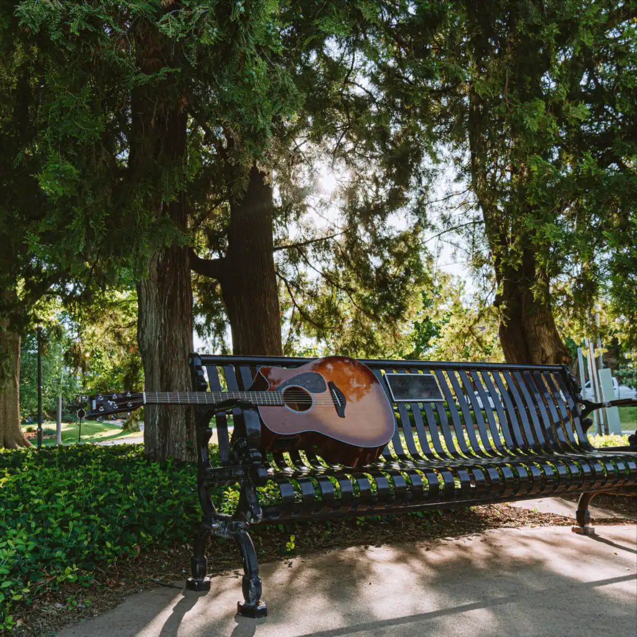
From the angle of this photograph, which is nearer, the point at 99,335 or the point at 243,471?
the point at 243,471

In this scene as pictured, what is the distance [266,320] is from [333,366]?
4.16m

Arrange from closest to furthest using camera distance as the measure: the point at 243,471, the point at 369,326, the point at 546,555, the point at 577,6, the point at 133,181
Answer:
the point at 243,471 → the point at 546,555 → the point at 133,181 → the point at 577,6 → the point at 369,326

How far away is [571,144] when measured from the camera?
6.80 meters

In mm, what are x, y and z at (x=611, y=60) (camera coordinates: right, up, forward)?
(3182, 2797, 6762)

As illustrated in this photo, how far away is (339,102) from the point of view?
660 centimetres

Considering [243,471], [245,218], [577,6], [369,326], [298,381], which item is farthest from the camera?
[369,326]

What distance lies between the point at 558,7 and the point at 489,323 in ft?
14.7

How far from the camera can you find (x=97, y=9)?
3.39 metres

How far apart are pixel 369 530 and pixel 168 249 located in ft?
10.4

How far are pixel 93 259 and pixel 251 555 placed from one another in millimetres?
3258

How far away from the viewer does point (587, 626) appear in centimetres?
281

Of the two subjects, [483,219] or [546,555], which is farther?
[483,219]

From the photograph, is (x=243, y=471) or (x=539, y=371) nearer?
(x=243, y=471)

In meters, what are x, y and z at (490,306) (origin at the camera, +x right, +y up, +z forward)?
(2.43, 0.17, 8.80)

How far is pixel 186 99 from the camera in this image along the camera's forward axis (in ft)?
15.8

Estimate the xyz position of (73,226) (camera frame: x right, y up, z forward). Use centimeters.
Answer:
(-156, 59, 398)

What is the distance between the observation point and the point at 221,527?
9.38 ft

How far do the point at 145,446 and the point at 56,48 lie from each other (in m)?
3.69

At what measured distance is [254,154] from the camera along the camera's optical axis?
167 inches

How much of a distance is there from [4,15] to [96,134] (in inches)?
34.8

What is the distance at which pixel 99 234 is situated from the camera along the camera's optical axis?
13.6 feet

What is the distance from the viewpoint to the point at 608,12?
6.59 m
